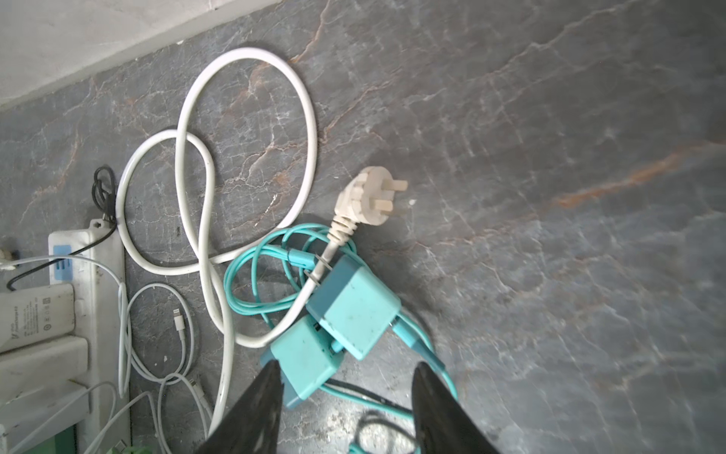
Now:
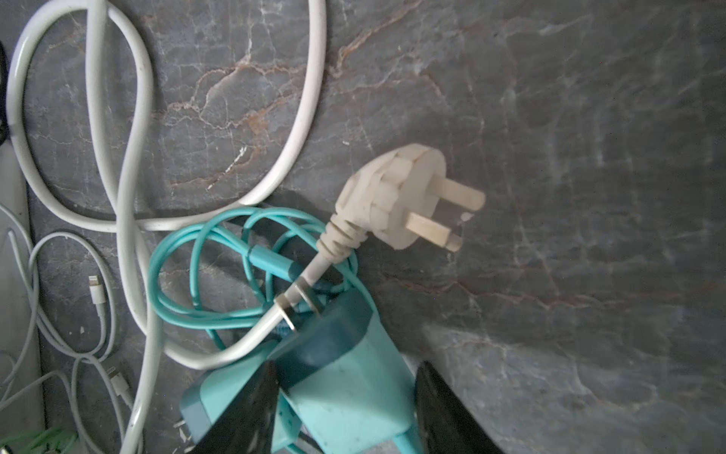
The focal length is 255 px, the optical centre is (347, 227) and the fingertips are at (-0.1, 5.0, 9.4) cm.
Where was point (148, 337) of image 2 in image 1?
[225, 333]
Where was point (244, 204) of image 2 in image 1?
[280, 228]
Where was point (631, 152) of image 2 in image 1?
[484, 146]
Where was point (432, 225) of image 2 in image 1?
[384, 202]
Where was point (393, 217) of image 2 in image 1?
[363, 203]
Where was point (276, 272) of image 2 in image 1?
[305, 264]
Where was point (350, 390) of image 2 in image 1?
[360, 297]
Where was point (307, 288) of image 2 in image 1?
[325, 262]
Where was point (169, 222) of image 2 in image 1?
[232, 253]
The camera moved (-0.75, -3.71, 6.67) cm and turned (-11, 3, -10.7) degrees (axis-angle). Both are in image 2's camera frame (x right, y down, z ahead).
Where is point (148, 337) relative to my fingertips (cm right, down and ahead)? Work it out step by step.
Same point in image 1: (225, 333)
Lens distortion: small
Corrected for the turn = (225, 333) rotated by (11, -3, 10.7) degrees = (202, 257)
Shift in y = 257 − 337 = -80 px
Pixels from centre = 257 − 227 = 30 px
Depth = (focal length × move down − pixels from centre × move ahead) / shift = (255 × (-3.71) − 30 × 6.67) / (-80) = (-946.05 − 200.1) / (-80) = -1146.15 / (-80) = 14.3 cm
Right of the camera ≈ -11.2 cm
Down from the camera ≈ 5.8 cm
From the fingertips = (right, down, depth) − fingertips = (-11.2, 5.8, 14.3) − (-0.1, 5.0, 9.4) = (-11.1, 0.8, 4.9) cm
Between the fingers? no
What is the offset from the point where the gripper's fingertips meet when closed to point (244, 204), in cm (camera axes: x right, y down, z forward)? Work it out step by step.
Same point in image 1: (280, 228)
Lens distortion: small
Corrected for the turn = (280, 228) rotated by (11, -3, 10.7) degrees = (270, 164)
Shift in y = 164 − 204 = -40 px
Pixels from centre = 164 − 227 = -63 px
Depth = (focal length × move down − pixels from centre × move ahead) / shift = (255 × (-3.71) − (-63) × 6.67) / (-40) = (-946.05 − (-420.21)) / (-40) = -525.84 / (-40) = 13.1 cm
Right of the camera = (x − centre x) × depth / focal length = (244 − 347) × 13.1 / 255 = -5.3 cm
Down from the camera = (y − centre y) × depth / focal length = (204 − 227) × 13.1 / 255 = -1.2 cm
From the fingertips = (right, down, depth) − fingertips = (-5.3, -1.2, 13.1) − (-0.1, 5.0, 9.4) = (-5.2, -6.2, 3.7) cm
Between the fingers? no
